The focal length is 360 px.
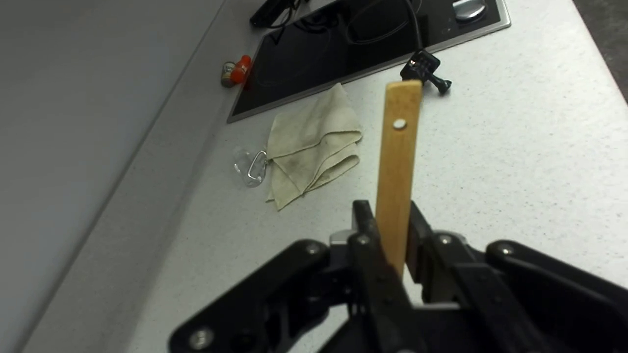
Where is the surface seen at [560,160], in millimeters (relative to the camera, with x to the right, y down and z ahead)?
(223, -15, 327)

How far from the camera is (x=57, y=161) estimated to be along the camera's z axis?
526 mm

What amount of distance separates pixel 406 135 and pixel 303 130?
411 millimetres

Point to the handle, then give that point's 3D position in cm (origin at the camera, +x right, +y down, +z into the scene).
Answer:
[399, 166], at (3.2, -0.4, 13.6)

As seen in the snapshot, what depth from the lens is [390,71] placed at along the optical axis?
1.754 feet

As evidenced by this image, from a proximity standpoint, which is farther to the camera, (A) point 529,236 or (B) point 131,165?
(B) point 131,165

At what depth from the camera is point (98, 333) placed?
0.497 metres

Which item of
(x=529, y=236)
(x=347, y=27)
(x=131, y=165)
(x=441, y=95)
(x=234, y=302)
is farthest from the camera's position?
(x=347, y=27)

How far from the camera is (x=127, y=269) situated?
1.784ft

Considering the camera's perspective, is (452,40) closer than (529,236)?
No

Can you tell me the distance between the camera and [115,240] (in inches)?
21.40

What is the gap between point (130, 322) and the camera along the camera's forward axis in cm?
49.7

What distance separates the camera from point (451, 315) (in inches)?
3.66

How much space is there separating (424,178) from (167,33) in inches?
23.64

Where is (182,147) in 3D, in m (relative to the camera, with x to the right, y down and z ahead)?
(-0.247, -0.054, 0.669)

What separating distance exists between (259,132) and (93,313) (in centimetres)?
36.1

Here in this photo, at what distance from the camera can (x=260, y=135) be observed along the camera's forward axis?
613 mm

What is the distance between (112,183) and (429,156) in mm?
495
